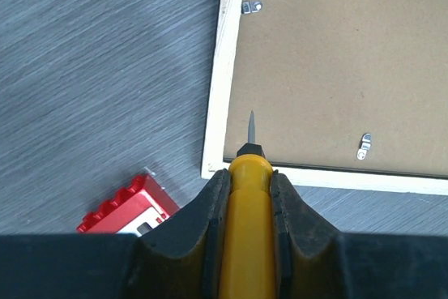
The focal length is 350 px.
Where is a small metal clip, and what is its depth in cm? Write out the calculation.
Pixel: (364, 145)
Opposite edges: (360, 160), (369, 133)
Span in pixels = √((369 − 360)² + (160 − 133)²) = 28 px
Physical span ≈ 2.4 cm
Distance from the camera = focal length × physical span / span in pixels = 350 × 2.4 / 28 = 30.0 cm
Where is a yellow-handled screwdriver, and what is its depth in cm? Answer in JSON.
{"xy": [253, 265], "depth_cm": 4.3}
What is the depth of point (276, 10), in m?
0.26
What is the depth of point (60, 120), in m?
0.26
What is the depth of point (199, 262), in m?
0.04
